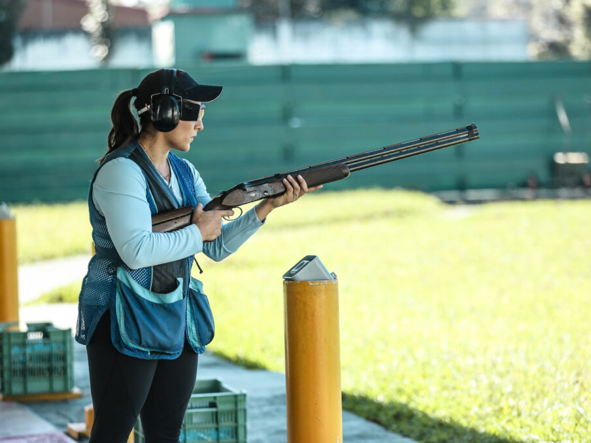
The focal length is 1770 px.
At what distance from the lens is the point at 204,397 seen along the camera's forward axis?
8.93 m

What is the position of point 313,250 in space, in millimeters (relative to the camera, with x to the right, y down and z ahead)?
(250, 416, 25237)

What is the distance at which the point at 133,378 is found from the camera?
649 centimetres

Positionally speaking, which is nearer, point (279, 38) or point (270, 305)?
point (270, 305)

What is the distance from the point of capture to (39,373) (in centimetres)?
1268

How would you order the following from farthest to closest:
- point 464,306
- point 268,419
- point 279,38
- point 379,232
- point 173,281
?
point 279,38 > point 379,232 > point 464,306 > point 268,419 > point 173,281

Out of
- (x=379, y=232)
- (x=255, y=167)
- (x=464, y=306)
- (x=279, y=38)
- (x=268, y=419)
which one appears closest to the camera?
(x=268, y=419)

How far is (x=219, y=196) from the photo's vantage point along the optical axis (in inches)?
288

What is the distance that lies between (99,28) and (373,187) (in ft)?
125

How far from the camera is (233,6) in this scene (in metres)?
51.1

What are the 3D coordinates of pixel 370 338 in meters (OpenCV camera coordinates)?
(0.65, 1.02, 15.37)

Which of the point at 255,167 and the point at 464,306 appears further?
the point at 255,167

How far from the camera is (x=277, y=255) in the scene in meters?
24.6

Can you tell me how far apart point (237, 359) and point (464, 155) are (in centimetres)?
2762

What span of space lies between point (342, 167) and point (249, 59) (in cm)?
5124

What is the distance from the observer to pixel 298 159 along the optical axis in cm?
4031

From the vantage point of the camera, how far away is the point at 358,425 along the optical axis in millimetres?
11136

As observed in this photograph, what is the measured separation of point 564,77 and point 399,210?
9.84m

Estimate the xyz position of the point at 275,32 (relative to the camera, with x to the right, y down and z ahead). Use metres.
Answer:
(-0.82, -7.74, 72.37)

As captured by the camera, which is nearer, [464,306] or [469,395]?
[469,395]

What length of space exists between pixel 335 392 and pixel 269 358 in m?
7.45

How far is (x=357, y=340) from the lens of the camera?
15270 mm

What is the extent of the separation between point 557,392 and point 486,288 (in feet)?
25.8
